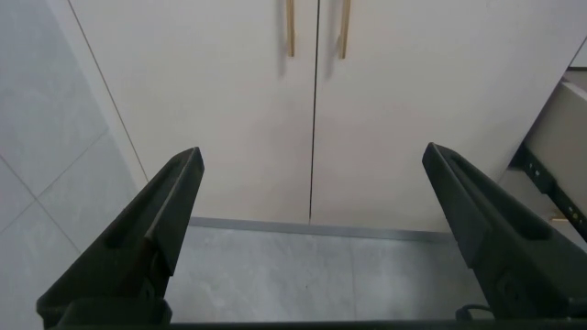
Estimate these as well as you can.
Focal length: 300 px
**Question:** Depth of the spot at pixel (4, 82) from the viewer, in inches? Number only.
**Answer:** 16.0

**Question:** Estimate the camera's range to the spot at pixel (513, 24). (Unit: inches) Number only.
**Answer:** 16.7

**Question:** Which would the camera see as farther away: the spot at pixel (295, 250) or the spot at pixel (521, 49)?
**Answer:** spot at pixel (295, 250)

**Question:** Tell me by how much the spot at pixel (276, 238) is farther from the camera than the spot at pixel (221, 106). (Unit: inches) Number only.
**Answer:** 12.2

